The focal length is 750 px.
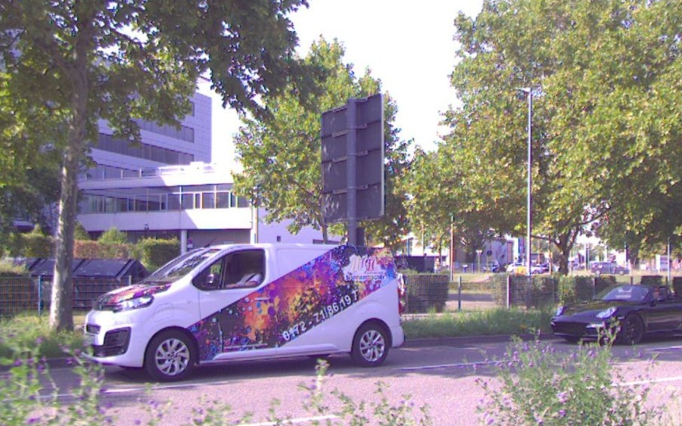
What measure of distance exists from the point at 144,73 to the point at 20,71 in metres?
2.54

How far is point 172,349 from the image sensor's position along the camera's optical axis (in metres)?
9.94

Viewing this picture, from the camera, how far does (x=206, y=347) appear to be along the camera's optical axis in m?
10.2

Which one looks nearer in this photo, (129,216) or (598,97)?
(598,97)

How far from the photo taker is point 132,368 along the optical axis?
1078cm

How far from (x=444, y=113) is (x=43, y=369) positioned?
2660cm

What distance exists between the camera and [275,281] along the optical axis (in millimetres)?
10866

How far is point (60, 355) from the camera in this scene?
38.6 feet

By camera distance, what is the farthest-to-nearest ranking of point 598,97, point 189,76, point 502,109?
point 502,109
point 598,97
point 189,76

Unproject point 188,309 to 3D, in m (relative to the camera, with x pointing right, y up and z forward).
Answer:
(-2.09, -1.27, 10.08)

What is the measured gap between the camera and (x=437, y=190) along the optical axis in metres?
34.3

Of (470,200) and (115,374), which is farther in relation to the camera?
(470,200)

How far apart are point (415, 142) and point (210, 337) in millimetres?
26355

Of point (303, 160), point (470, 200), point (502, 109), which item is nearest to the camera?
point (502, 109)

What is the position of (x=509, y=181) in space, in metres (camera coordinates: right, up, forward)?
(7.35, 1.27, 32.74)

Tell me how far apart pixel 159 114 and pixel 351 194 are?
4.64 m

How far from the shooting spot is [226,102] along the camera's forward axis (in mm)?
14591

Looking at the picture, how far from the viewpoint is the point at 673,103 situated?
23.7m

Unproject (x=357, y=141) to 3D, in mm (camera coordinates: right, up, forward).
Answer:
(362, 1547, 16935)

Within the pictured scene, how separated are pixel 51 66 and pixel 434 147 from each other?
22.1 metres

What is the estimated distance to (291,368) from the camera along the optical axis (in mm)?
10676

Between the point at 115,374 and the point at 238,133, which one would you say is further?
the point at 238,133

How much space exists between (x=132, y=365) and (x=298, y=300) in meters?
2.70
